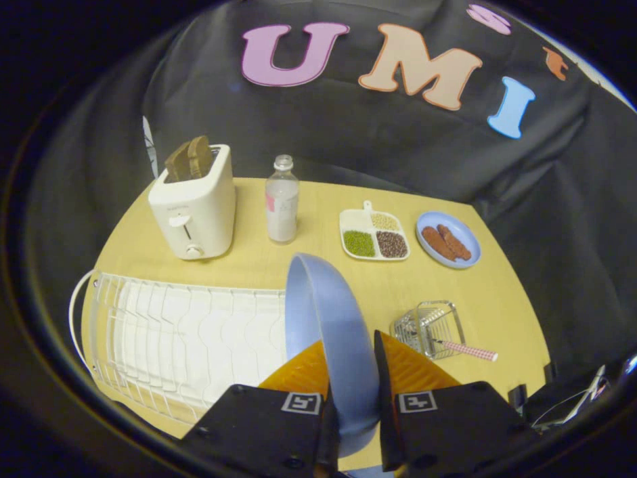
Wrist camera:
Prompt: Which is nearer in depth, the pale blue plate at [328, 315] or the pink dotted handle at [468, 350]? Format: JSON
Response: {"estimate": "pale blue plate"}

Prompt: what is distance of point [450, 304] to the camera
[centimeters] Roughly is fine. Format: JSON
Response: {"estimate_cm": 28}

Prompt: Does the white toaster at [193, 206] lie farther from the camera than the table at [512, 300]? Format: JSON
Response: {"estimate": false}

Prompt: For my depth test, please say which of point [212, 246] and point [403, 180] is the farther object. Format: JSON
Response: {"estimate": "point [403, 180]"}

Prompt: Between point [458, 323] and point [435, 261], which is at greater depth? Format: JSON
Response: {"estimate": "point [435, 261]"}

Prompt: Camera distance of point [495, 319] (centimeters)? Roughly is fine. Format: JSON
Response: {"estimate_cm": 36}

Prompt: i need the depth for point [333, 246]
[centimeters] Roughly is fine. Format: JSON
Response: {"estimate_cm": 47}

